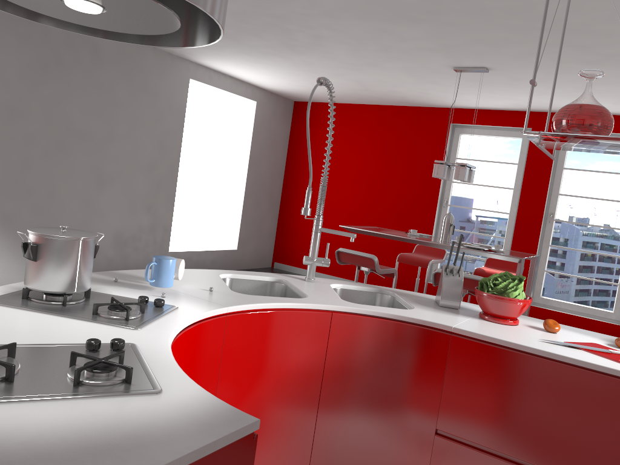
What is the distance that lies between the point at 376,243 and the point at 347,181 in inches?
39.0

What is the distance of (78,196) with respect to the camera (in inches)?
213

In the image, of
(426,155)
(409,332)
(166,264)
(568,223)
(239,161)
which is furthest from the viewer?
(239,161)

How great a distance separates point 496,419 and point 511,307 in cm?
45

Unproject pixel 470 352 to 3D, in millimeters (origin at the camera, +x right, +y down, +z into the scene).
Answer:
(584, 436, 1959)

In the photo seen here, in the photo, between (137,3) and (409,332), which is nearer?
(137,3)

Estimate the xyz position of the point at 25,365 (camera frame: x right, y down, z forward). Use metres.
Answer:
(-0.56, 0.26, 1.06)

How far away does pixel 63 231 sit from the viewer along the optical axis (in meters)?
1.56

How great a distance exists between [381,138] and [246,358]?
5963mm

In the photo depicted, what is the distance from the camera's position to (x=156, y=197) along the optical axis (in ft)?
20.5

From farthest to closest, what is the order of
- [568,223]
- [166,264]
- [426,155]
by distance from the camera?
1. [426,155]
2. [568,223]
3. [166,264]

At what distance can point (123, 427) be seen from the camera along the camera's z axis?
88 cm

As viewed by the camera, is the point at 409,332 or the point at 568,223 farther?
the point at 568,223

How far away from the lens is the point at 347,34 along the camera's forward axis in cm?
439

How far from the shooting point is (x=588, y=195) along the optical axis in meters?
6.23

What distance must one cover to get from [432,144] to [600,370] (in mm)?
5633

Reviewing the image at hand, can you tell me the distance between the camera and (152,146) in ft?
20.0

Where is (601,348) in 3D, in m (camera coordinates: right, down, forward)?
(1.06, 0.42, 1.96)

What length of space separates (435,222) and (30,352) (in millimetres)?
6371

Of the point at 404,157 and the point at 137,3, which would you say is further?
the point at 404,157

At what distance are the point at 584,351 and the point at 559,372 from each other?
0.57 ft

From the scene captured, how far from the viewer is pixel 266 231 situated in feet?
26.9

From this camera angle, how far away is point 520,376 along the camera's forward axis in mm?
1866
